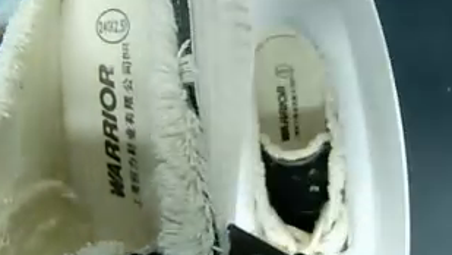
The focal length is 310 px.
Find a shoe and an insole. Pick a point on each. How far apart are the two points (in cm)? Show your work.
Shoe: pixel (300, 201), depth ≈ 22.8 cm
Insole: pixel (290, 66), depth ≈ 26.9 cm
Offset across the image ≈ 11.1 cm
Depth offset = 26.9 - 22.8 = 4.1 cm
Straight-line distance = sqrt(offset across the image^2 + depth offset^2) = sqrt(11.1^2 + 4.1^2) = 11.8 cm
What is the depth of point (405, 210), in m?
0.151
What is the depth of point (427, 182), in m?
0.261
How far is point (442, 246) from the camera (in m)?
0.253
